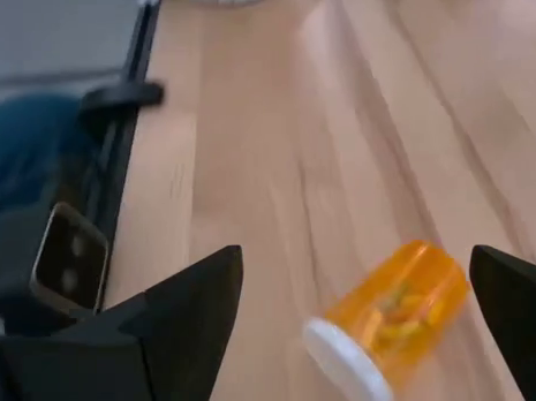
Q: Determine the vertical component, in the gripper camera image, of the bottle @ column 386, row 315's offset from the gripper's pointing line.
a) 0.039 meters down
b) 0.039 meters up
A: a
Q: The bottle @ column 386, row 315 sideways from the fingers: how far?
A: 0.016 meters right
Q: Along the approach axis only, how far from the fingertips to the bottle @ column 386, row 315?
a) 0.024 meters
b) 0.014 meters
A: a
